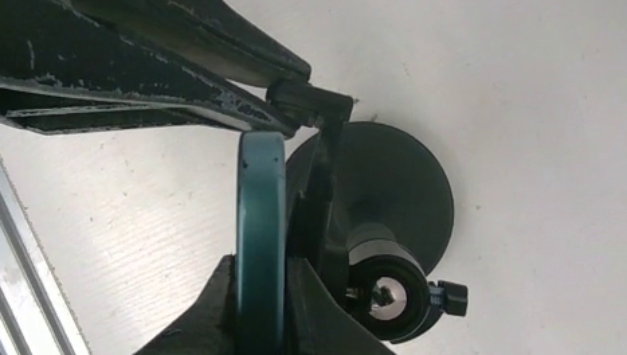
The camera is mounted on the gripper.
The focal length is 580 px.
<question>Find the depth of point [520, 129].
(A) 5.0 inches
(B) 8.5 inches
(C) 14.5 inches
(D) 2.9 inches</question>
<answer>C</answer>
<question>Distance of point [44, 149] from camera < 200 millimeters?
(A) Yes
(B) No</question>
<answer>B</answer>
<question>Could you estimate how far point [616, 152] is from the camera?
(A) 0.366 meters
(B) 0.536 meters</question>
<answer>A</answer>
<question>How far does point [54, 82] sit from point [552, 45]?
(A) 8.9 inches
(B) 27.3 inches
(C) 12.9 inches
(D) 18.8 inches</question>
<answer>C</answer>
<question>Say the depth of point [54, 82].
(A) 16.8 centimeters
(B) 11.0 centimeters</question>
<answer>B</answer>
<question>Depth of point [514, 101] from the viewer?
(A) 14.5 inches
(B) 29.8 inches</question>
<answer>A</answer>
